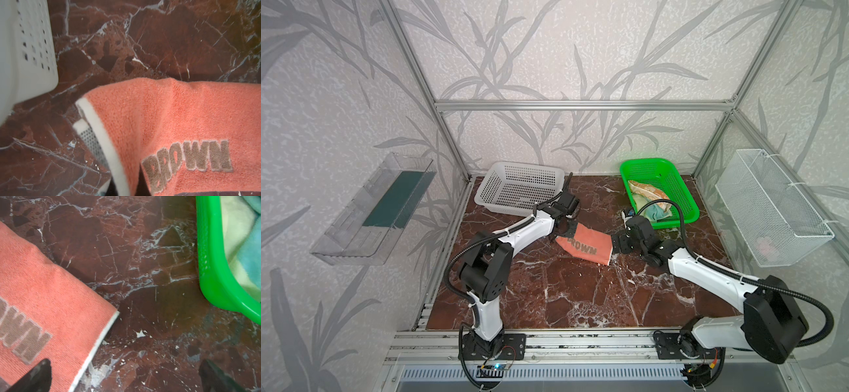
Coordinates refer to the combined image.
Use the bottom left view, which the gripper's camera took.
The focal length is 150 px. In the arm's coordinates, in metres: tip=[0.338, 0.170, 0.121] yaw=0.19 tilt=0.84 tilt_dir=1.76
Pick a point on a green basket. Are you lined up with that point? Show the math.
Green basket: at (213, 261)
Going straight down, the gripper lands at: (122, 353)
Gap right in the image ≈ 0.086 m
Gap up in the image ≈ 0.077 m
Image right, in the arm's axes = (cos(yaw), sin(yaw)) = (cos(0.19), sin(0.19)) = (0.982, 0.189)
Image up, in the arm's axes = (-sin(yaw), cos(yaw)) = (-0.189, 0.982)
Move = gap right × image right + gap up × image up = 0.086 × (0.982, 0.189) + 0.077 × (-0.189, 0.982) = (0.070, 0.092) m
New position = tip + move = (0.338, 0.170) + (0.070, 0.092) = (0.408, 0.262) m
Distance to move = √(0.070² + 0.092²) = 0.116 m
Lined up (within 0.02 m)? 0.116 ≥ 0.02, so no
